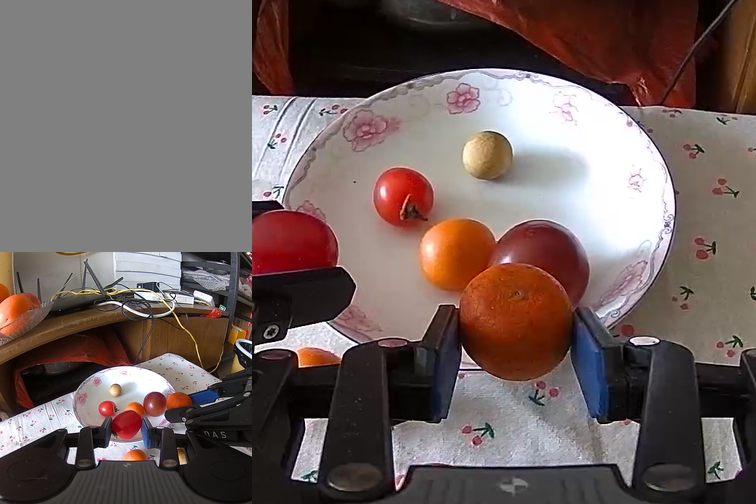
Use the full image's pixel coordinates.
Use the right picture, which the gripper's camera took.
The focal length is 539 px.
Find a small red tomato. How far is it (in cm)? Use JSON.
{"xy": [404, 195], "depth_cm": 24.5}
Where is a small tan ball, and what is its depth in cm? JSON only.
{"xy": [487, 154], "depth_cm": 26.8}
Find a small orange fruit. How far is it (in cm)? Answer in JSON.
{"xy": [457, 253], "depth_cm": 21.9}
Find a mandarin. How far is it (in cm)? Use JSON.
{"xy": [516, 320], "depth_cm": 13.2}
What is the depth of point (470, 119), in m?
0.305
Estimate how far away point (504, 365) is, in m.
0.132
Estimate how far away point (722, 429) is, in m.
0.188
